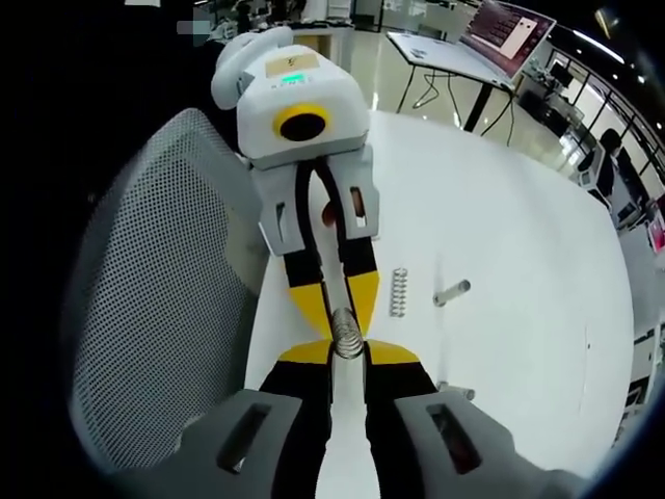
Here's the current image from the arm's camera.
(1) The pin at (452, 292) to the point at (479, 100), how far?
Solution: about 28.4 in
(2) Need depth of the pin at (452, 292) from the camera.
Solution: about 7.6 in
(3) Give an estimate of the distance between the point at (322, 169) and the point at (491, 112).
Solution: about 130.0 in
